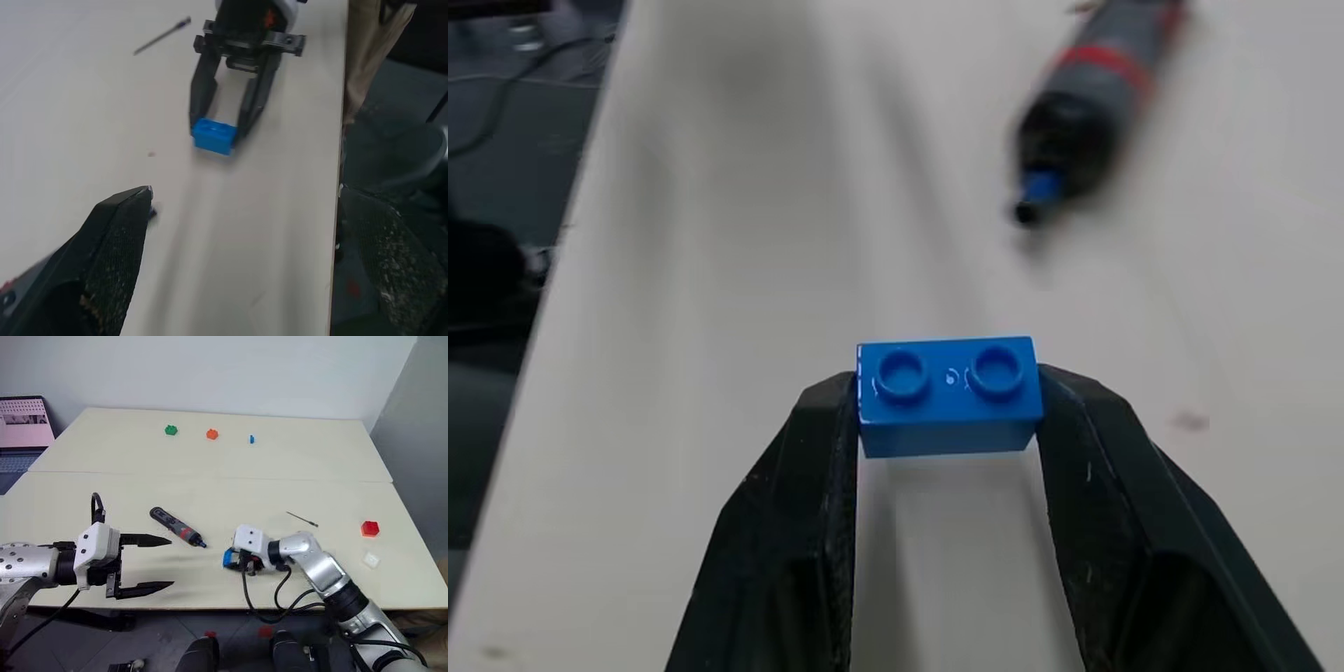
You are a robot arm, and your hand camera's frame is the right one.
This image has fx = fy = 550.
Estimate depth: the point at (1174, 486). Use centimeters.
Looks like 6.5 centimeters.
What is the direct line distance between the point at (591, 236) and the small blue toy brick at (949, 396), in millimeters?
Somewhere around 144 millimeters.
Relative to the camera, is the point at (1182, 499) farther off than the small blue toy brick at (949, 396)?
No
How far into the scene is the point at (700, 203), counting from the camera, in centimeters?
The depth is 18.7 centimeters.
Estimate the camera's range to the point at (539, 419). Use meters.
Somewhere near 0.146 meters.
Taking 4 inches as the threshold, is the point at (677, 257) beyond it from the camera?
Yes
